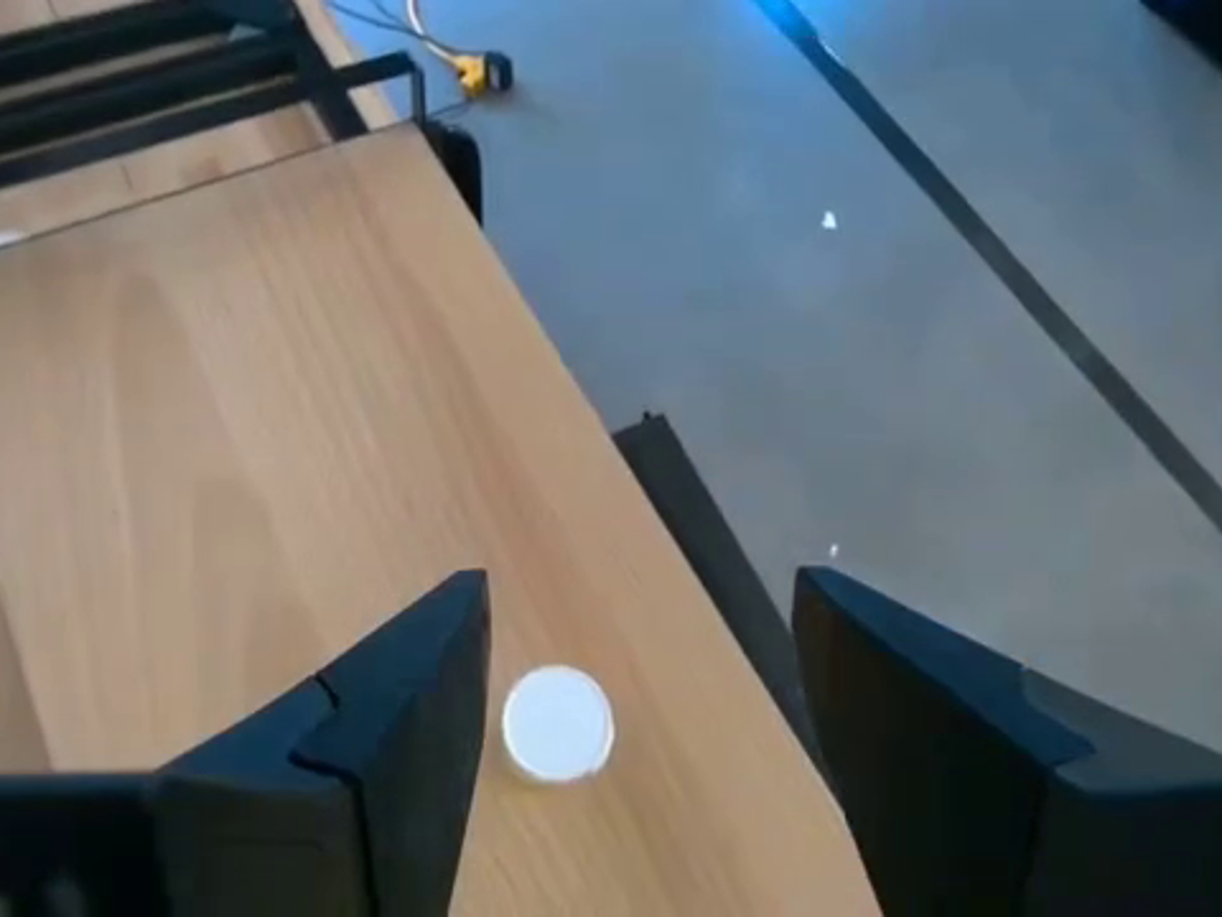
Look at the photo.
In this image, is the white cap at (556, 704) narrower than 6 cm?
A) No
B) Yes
B
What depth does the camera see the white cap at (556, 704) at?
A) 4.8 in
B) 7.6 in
B
